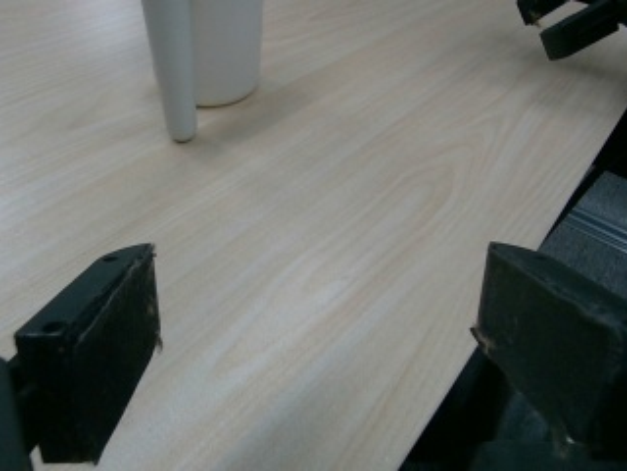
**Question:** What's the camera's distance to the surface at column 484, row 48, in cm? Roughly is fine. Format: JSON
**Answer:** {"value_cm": 38}

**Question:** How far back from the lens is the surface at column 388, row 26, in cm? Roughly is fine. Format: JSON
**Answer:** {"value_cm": 39}

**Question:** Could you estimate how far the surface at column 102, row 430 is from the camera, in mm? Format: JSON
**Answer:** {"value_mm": 71}

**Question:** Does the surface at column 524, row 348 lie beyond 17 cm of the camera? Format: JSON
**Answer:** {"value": false}

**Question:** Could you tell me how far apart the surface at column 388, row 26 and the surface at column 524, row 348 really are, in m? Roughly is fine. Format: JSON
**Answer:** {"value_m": 0.38}

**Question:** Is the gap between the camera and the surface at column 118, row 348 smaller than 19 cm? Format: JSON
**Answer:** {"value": true}

